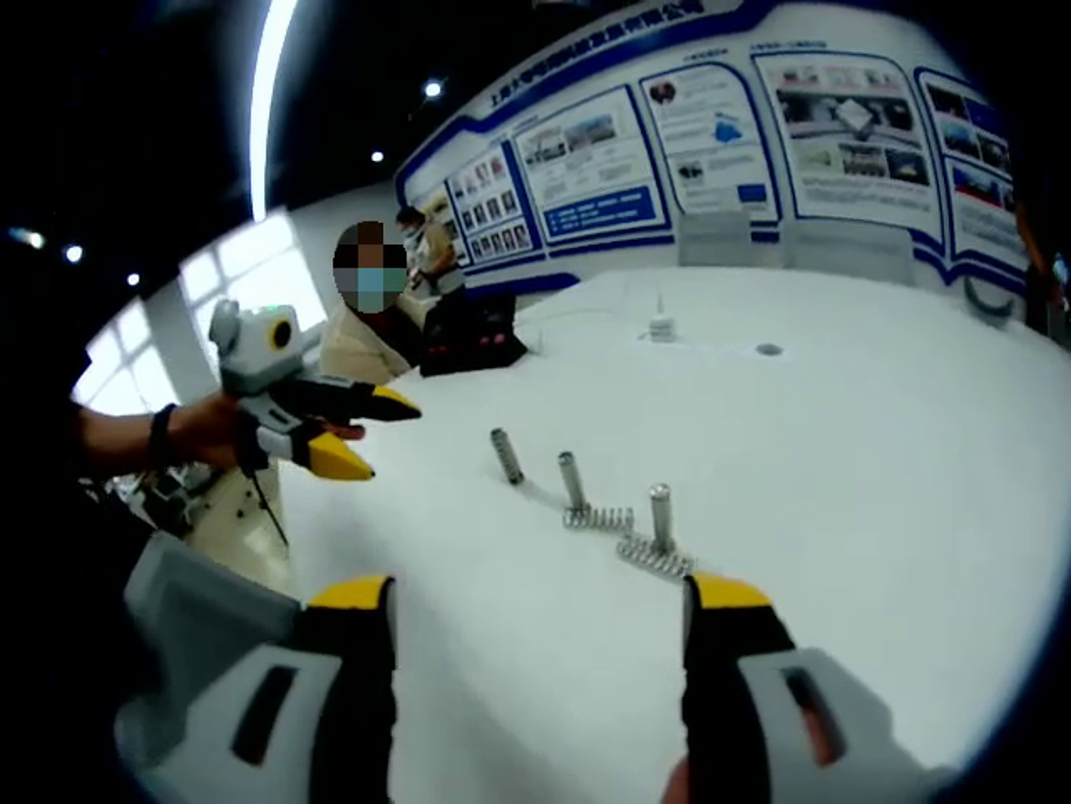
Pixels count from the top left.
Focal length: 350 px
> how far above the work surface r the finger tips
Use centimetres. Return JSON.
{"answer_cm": 9.2}
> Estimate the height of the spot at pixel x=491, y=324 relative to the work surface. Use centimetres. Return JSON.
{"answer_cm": 6.8}
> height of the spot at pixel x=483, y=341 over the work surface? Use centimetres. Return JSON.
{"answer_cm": 4.5}
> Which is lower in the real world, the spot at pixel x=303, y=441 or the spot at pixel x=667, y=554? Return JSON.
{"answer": "spot at pixel x=667, y=554"}
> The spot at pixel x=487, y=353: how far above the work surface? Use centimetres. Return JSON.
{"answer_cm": 2.5}
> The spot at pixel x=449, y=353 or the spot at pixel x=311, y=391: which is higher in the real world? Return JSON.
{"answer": "spot at pixel x=311, y=391"}
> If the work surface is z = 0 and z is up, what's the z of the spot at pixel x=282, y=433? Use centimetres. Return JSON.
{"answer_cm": 15.0}
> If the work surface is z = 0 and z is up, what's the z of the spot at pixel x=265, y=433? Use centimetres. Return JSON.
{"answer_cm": 15.5}
